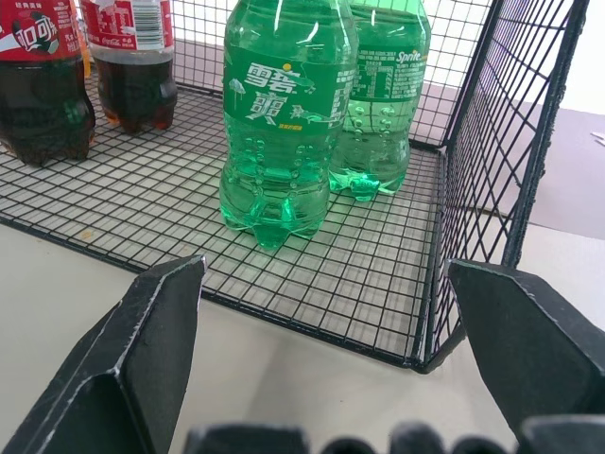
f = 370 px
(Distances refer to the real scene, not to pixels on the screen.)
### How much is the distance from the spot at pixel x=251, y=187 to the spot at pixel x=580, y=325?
Straight line: 14.9cm.

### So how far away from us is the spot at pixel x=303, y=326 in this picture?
Somewhere near 16.6cm.

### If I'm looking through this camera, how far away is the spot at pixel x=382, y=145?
It's 23.9cm away.

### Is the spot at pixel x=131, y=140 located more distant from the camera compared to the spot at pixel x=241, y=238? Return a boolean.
True

